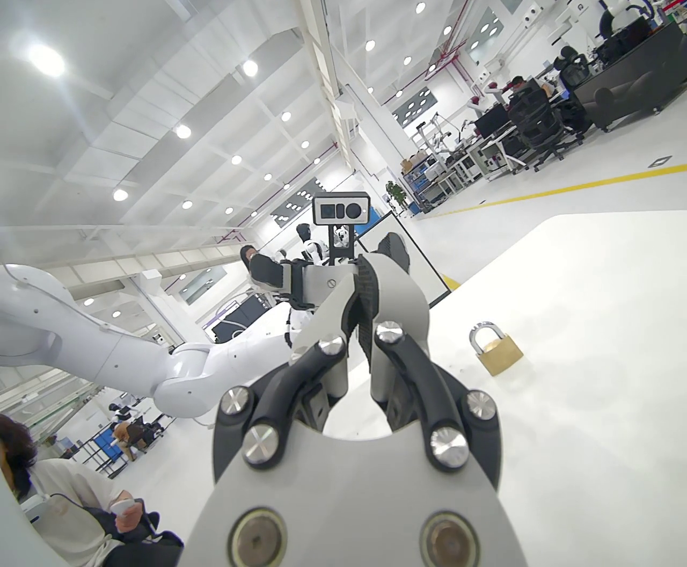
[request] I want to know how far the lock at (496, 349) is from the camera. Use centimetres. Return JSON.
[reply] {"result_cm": 30}
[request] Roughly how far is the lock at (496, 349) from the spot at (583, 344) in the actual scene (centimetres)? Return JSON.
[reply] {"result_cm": 8}
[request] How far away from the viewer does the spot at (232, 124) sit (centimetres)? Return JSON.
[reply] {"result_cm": 411}
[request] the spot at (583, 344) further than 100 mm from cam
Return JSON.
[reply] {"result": true}
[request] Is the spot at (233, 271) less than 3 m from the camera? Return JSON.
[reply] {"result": false}
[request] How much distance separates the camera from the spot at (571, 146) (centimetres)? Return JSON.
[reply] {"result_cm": 356}
